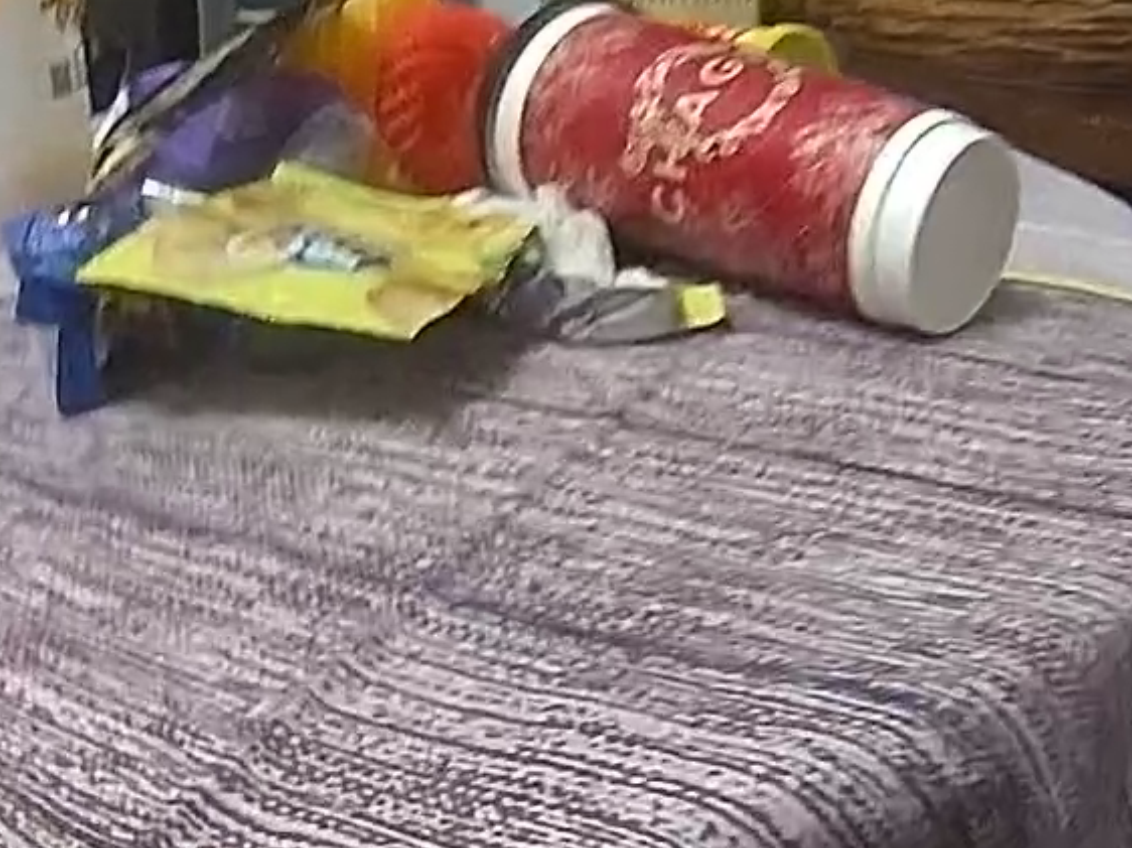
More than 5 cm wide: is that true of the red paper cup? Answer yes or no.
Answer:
Yes
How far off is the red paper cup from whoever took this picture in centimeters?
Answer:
34.4 cm
